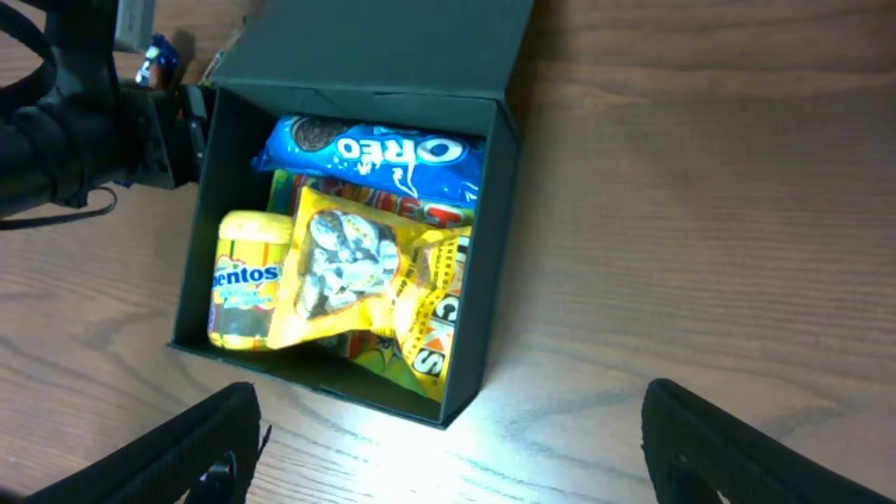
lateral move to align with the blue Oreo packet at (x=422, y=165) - 16 mm left
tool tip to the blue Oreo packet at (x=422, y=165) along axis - 218 mm
